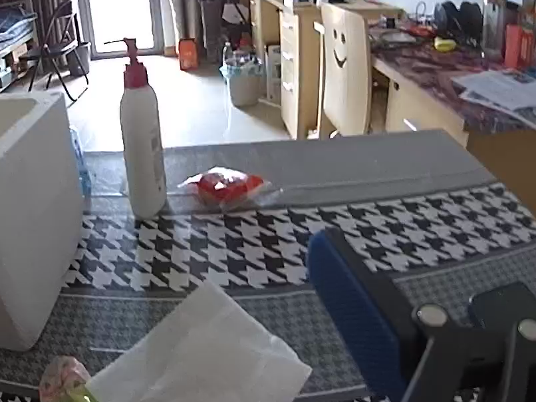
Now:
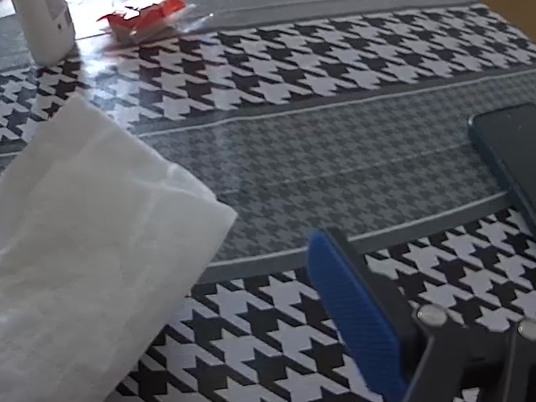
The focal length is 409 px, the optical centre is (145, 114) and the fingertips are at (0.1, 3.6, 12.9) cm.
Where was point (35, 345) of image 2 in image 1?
out of view
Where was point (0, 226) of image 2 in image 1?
[148, 369]
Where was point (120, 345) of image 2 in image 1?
out of view
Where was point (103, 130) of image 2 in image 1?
[226, 308]
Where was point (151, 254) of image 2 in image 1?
[261, 394]
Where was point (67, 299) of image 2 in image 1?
out of view
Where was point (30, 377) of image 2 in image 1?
out of view
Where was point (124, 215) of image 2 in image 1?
[243, 369]
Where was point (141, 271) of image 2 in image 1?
out of view
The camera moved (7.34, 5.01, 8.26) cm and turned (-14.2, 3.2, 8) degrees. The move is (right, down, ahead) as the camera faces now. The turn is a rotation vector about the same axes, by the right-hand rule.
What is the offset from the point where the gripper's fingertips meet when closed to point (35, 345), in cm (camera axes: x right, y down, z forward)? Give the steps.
Same point in image 1: out of view, so can't triangulate
Estimated depth: about 12.4 cm
Right of the camera: about -3.9 cm
Down from the camera: about 8.1 cm
From the fingertips = (right, down, depth) - fingertips = (-3.9, 8.1, 12.4) - (0.1, 3.6, 12.9) = (-4.0, 4.5, -0.5) cm
Between the fingers? no
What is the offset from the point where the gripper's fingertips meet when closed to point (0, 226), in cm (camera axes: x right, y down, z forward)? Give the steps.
Same point in image 1: (148, 369)
Lens distortion: too large to triangulate
Estimated depth: about 17.1 cm
Right of the camera: about -6.5 cm
Down from the camera: about 5.0 cm
From the fingertips = (right, down, depth) - fingertips = (-6.5, 5.0, 17.1) - (0.1, 3.6, 12.9) = (-6.6, 1.4, 4.2) cm
Between the fingers? no
